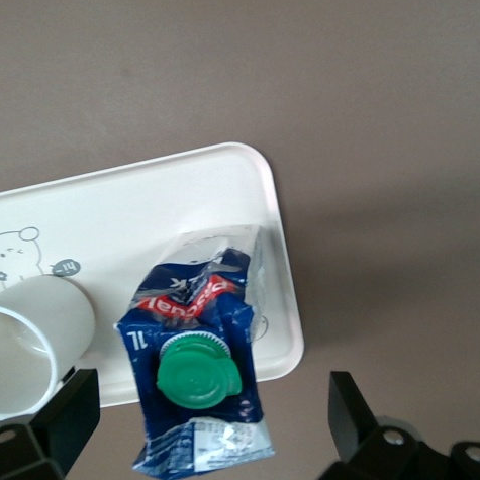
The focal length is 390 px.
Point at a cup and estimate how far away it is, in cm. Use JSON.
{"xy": [2, 353], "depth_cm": 34.7}
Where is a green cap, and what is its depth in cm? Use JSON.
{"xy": [197, 376], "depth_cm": 16.2}
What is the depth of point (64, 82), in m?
0.33
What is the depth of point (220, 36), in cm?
31.6
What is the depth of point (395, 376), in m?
0.38
